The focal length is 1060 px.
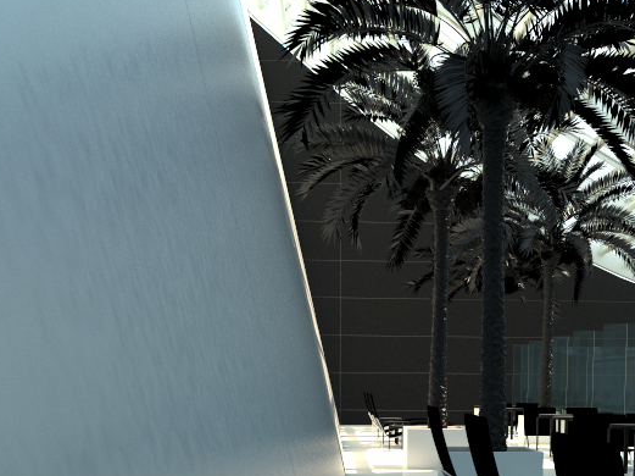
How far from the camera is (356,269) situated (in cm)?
3624

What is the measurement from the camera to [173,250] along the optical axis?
96 cm

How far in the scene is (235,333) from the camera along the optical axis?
1.41 metres

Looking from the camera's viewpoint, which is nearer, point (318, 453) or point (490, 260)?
point (318, 453)

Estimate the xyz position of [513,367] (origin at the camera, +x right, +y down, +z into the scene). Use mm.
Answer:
(6141, 3928, 33241)

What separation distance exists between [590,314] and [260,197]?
3345cm

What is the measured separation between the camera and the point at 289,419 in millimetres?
2290

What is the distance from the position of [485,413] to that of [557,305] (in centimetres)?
2272

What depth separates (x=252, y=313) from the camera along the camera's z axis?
74.2 inches

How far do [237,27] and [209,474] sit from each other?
672cm

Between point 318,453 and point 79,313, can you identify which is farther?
point 318,453

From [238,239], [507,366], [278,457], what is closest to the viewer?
[278,457]

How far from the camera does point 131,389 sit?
0.60 metres

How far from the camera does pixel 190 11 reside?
85.9 inches

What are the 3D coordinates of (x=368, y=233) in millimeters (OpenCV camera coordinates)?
(1702, -125, 36366)

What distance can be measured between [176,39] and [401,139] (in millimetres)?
11846

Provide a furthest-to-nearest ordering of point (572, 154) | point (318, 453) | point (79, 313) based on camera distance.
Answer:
point (572, 154), point (318, 453), point (79, 313)

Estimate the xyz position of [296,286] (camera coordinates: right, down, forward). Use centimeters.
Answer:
(-15, 35, 799)

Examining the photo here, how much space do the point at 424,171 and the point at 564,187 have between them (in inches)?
94.6

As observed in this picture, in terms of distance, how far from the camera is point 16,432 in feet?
1.22

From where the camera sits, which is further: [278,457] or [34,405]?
[278,457]

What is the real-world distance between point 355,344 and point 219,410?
3508 cm

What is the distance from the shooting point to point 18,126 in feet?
1.66
